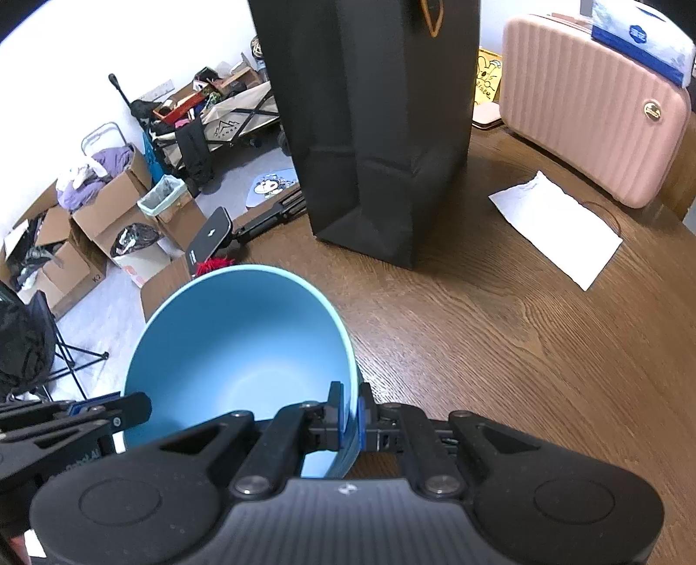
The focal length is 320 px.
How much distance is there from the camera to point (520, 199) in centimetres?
37.2

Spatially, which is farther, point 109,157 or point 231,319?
point 109,157

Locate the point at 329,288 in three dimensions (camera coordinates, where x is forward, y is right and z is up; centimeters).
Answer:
(35.5, -2.3, 2.7)

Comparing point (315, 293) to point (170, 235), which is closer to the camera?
point (315, 293)

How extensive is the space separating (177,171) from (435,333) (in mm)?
1898

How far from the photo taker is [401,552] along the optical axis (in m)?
0.04

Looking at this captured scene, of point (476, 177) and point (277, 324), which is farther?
point (476, 177)

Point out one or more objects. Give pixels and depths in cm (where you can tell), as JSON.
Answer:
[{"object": "pink case", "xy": [595, 113]}, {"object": "bowl", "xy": [235, 343], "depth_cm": 20.0}, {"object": "tall black paper bag", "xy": [373, 131], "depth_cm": 22.7}]

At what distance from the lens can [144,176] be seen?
1.43 m

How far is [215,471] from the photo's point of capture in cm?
6.1

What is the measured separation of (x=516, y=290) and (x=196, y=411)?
320 mm

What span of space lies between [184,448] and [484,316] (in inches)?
11.80

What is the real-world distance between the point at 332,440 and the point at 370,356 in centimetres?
21.4

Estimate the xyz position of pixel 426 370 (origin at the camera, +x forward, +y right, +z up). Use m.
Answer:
(0.291, 0.071, -0.053)

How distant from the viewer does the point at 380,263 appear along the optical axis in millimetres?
361

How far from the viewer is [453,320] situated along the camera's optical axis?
312 millimetres

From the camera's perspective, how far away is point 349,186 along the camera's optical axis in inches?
11.83

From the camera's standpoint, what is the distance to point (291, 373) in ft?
0.65
